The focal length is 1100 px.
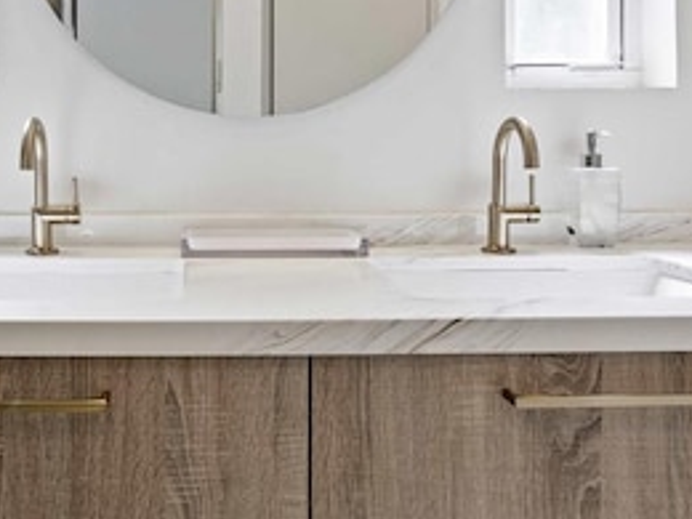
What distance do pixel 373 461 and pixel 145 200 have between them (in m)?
0.79

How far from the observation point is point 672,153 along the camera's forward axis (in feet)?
6.19

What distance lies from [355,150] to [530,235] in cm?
32

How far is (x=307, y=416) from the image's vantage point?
113 cm

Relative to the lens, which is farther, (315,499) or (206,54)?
(206,54)

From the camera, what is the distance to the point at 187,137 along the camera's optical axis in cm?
178

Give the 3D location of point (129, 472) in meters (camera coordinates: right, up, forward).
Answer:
(-0.22, -0.21, 1.11)

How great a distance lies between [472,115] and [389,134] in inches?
5.5

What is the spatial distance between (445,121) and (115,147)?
55cm

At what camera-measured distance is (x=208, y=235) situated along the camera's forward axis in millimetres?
1693

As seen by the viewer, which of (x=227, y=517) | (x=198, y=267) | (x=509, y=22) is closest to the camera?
(x=227, y=517)

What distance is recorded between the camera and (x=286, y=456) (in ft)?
3.71

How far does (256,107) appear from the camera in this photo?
178 centimetres

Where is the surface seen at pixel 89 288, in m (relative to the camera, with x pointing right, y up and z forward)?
(-0.37, -0.04, 1.56)

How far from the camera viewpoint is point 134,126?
1.77 m

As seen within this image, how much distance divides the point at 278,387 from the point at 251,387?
0.09 ft

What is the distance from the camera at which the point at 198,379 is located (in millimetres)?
1110

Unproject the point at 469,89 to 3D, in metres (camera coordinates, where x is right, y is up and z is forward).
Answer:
(0.20, 0.28, 1.84)

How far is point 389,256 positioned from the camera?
171 centimetres

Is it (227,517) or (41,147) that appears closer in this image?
(227,517)

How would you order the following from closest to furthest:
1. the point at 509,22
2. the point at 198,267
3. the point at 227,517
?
the point at 227,517 → the point at 198,267 → the point at 509,22

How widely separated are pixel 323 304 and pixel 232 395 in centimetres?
15
